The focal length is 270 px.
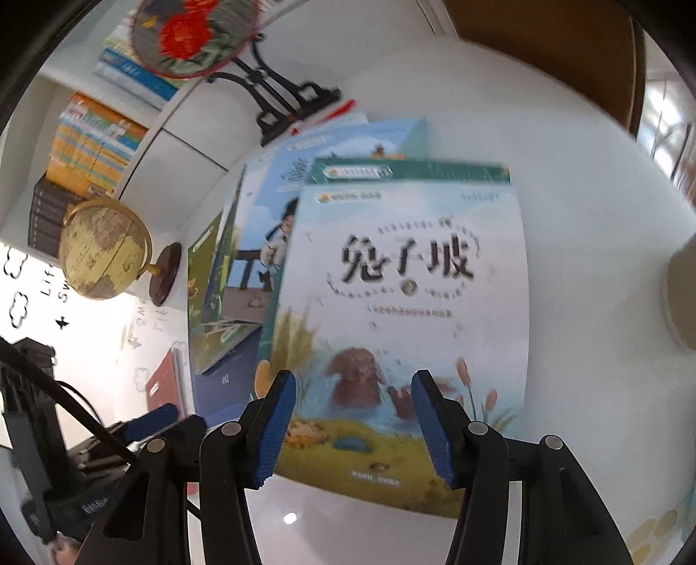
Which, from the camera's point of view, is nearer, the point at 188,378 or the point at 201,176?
the point at 188,378

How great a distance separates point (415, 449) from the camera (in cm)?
13.7

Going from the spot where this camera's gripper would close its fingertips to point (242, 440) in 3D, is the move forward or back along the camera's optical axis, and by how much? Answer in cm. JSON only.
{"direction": "back", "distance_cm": 5.7}

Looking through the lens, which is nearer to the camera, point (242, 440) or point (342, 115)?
point (242, 440)

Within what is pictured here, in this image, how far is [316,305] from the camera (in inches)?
7.02

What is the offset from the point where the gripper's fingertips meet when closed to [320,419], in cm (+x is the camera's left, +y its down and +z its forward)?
(2.1, 3.5, 3.2)

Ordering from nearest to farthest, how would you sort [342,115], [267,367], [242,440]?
[242,440] → [267,367] → [342,115]

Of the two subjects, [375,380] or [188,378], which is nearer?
[375,380]

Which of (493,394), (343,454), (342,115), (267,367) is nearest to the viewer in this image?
(493,394)

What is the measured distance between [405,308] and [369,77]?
37.7 centimetres

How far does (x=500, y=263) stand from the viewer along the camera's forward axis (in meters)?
0.15

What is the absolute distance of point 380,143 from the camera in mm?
215

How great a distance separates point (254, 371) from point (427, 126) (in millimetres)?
294

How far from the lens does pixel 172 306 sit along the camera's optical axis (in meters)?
0.40

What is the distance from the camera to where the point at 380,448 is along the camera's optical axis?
0.14m

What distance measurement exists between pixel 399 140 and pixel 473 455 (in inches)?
9.65

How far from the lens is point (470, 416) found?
0.13m

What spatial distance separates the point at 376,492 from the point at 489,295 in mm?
138

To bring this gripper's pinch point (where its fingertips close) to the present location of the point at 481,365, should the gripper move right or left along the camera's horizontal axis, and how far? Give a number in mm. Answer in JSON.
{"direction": "right", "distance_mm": 72}

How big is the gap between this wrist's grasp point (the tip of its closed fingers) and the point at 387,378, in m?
0.03

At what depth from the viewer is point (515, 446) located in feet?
0.23

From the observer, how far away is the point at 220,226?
323mm

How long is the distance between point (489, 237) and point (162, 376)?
1.577 ft

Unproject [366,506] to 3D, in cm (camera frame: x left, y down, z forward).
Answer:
(-1.1, 14.4, 15.7)

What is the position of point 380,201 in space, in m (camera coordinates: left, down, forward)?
(-0.021, -0.077, 0.183)

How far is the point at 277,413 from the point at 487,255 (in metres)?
0.15

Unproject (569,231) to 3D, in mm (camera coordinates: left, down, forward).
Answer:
(-149, -52, 133)
